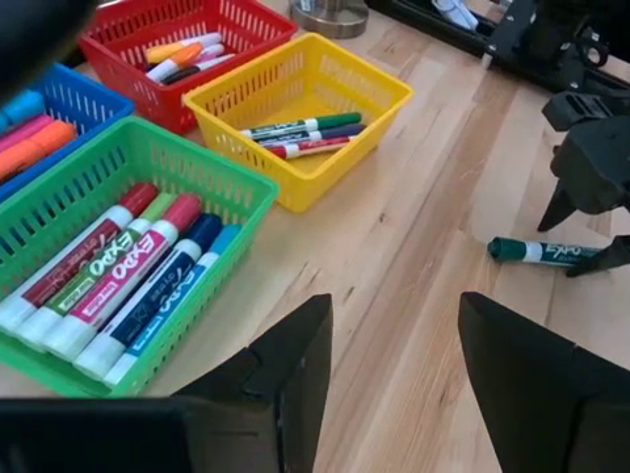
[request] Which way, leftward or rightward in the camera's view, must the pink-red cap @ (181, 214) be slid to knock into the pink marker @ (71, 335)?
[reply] leftward
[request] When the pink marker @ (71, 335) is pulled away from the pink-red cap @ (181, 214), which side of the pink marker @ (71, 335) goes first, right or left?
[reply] left
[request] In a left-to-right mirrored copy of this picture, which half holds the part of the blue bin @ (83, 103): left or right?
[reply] right
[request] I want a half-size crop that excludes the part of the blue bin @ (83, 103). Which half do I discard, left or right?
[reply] left
